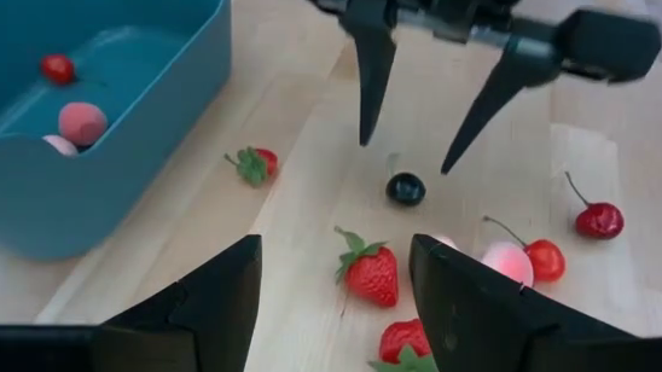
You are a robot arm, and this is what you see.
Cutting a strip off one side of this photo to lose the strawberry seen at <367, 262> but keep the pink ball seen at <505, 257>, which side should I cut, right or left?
left
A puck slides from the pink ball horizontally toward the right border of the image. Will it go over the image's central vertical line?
no
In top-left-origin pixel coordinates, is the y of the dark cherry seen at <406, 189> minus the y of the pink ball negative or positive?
negative
